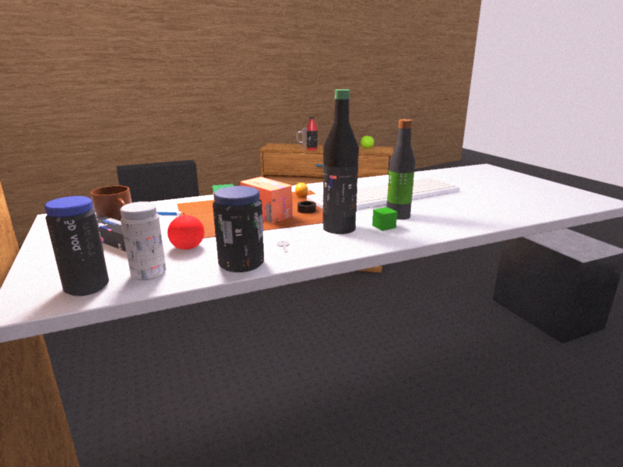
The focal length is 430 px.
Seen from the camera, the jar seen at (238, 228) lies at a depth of 74 centimetres.
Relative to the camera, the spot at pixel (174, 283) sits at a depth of 73 centimetres.
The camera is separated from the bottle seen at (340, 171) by 89 centimetres.
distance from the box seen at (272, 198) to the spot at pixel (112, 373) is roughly 130 centimetres
